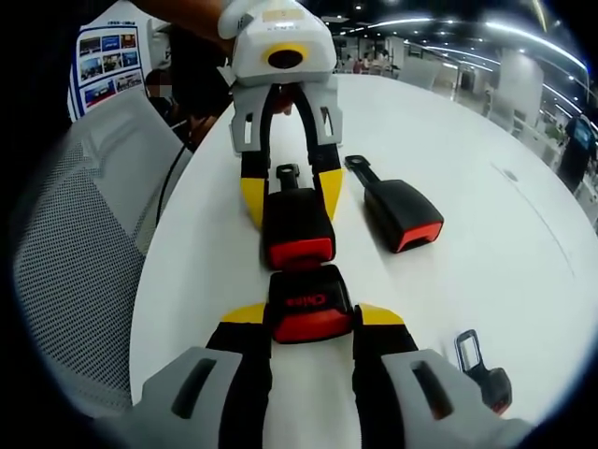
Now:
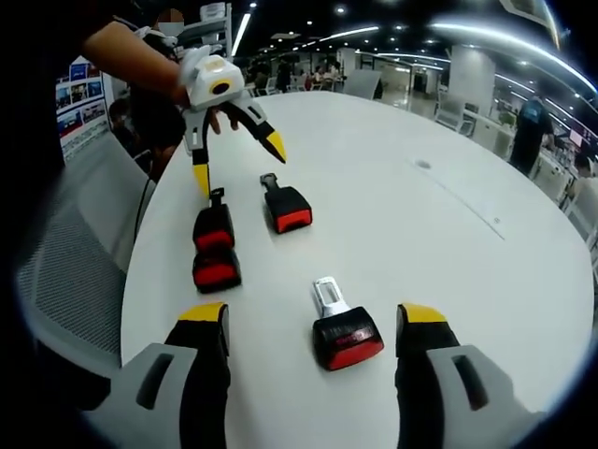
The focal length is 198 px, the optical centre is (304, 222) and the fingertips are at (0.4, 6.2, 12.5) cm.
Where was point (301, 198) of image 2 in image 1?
[428, 203]
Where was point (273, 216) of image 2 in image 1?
[393, 227]
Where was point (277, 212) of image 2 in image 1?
[401, 222]
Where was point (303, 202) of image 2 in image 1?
[433, 210]
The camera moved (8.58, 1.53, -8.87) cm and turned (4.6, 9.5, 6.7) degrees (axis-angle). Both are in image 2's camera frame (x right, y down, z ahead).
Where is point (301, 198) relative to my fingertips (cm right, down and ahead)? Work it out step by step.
Match in image 1: (428, 203)
Lens distortion: too large to triangulate
Depth ≈ 25.7 cm
Right of the camera = (x − centre x) × depth ÷ focal length = (301 − 304) × 25.7 ÷ 198 = -0.4 cm
Down from the camera = (y − centre y) × depth ÷ focal length = (198 − 222) × 25.7 ÷ 198 = -3.1 cm
Offset = (right, down, depth) − fingertips = (-0.4, -3.1, 25.7) − (0.4, 6.2, 12.5) = (-0.8, -9.3, 13.2) cm
Would closing now pinch that exact spot? no
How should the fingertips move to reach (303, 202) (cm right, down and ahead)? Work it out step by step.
Match in image 1: (433, 210)
Lens distortion: too large to triangulate
Depth ≈ 25.1 cm
Right of the camera = (x − centre x) × depth ÷ focal length = (303 − 304) × 25.1 ÷ 198 = -0.1 cm
Down from the camera = (y − centre y) × depth ÷ focal length = (202 − 222) × 25.1 ÷ 198 = -2.5 cm
Offset = (right, down, depth) − fingertips = (-0.1, -2.5, 25.1) − (0.4, 6.2, 12.5) = (-0.5, -8.7, 12.6) cm
Would closing now pinch that exact spot? no
